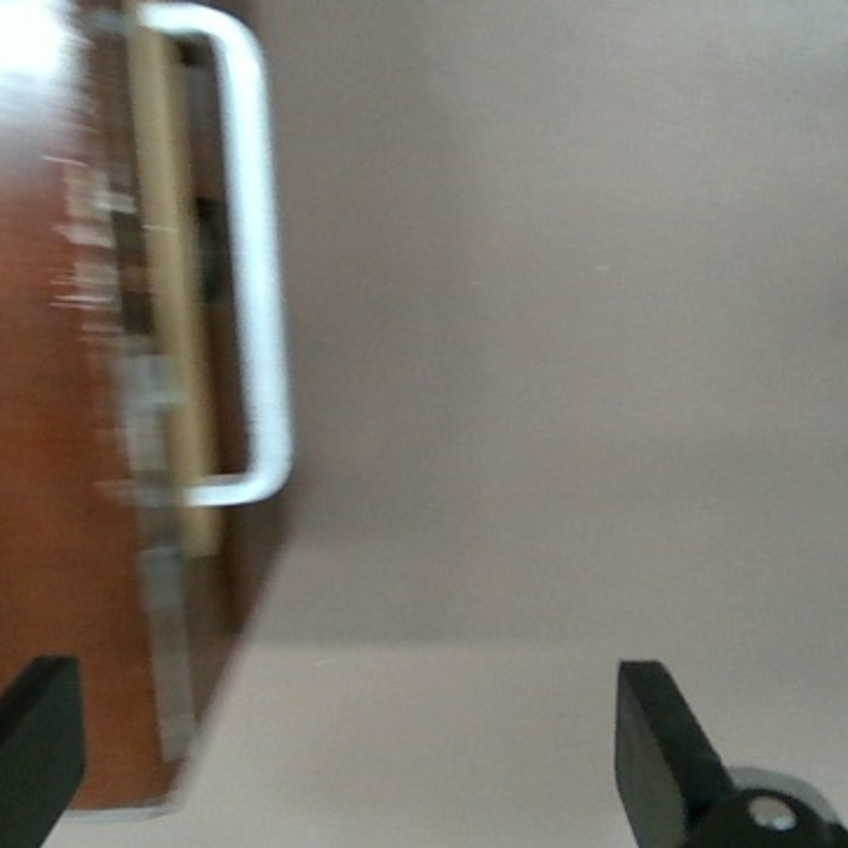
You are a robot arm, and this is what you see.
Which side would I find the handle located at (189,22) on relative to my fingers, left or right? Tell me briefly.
Horizontally, the handle located at (189,22) is offset from the gripper to the left.

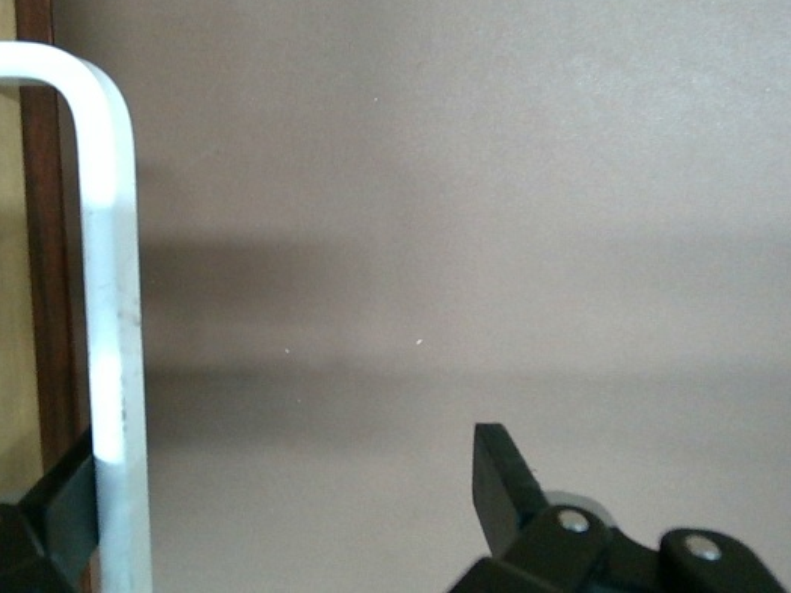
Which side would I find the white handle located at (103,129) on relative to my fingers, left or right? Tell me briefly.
Horizontally, the white handle located at (103,129) is offset from the gripper to the left.

